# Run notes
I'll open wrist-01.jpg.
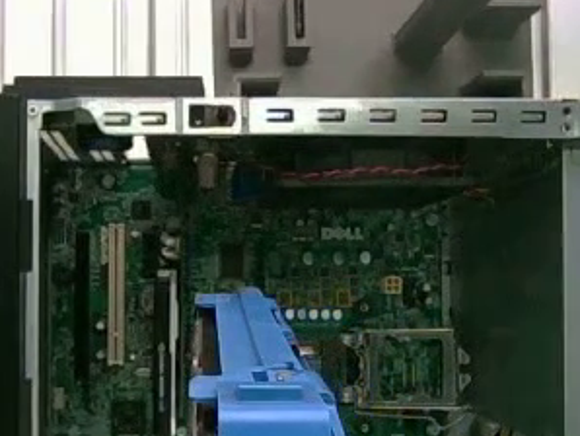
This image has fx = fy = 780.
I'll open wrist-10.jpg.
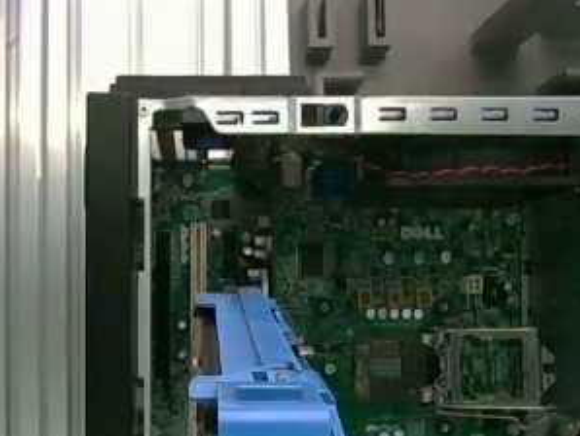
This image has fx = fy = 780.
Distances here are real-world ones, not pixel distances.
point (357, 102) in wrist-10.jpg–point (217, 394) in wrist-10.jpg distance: 22 centimeters
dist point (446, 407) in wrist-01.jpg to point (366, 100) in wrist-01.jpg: 22 centimeters
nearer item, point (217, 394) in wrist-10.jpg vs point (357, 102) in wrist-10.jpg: point (217, 394) in wrist-10.jpg
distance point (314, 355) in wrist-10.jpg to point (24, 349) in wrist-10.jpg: 18 centimeters
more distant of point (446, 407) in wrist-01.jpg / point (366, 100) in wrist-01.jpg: point (446, 407) in wrist-01.jpg
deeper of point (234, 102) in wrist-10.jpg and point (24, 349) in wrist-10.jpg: point (24, 349) in wrist-10.jpg
